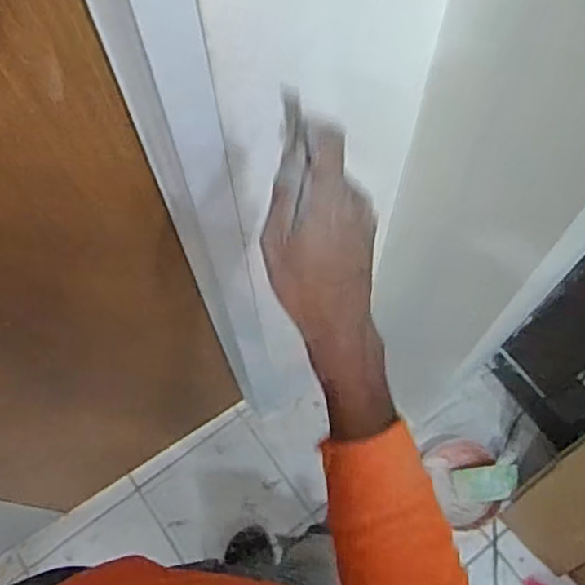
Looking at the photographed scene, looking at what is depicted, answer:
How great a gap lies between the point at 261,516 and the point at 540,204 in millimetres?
999

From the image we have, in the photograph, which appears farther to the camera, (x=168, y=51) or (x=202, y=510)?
(x=202, y=510)

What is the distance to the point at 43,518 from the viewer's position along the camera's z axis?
1437mm

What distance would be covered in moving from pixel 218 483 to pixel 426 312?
2.272 ft

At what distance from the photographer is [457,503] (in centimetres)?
142.1

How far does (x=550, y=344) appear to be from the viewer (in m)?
1.30

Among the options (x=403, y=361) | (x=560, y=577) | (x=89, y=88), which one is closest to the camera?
(x=89, y=88)

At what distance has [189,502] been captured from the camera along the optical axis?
1.44m

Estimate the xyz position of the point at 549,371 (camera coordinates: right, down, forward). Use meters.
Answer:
(0.539, 0.166, 1.319)

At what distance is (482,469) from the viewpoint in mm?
1415

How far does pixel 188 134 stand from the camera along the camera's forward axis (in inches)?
20.57

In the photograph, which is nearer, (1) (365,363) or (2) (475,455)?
(1) (365,363)

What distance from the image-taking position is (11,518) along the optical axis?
139.1cm

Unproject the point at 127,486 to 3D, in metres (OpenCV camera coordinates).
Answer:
(-0.373, 0.440, 1.440)

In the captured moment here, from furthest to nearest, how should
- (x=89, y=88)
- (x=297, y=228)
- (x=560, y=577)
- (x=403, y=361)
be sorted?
(x=560, y=577)
(x=403, y=361)
(x=89, y=88)
(x=297, y=228)

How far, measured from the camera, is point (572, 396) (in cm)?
128.1

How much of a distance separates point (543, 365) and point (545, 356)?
23 millimetres

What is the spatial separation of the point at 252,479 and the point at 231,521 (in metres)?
0.10

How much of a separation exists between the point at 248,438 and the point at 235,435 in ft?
0.10

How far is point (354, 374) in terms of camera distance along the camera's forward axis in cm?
41.7

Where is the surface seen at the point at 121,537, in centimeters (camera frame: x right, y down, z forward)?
(-37.6, 54.0, 140.6)

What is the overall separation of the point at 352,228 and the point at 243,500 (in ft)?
3.81
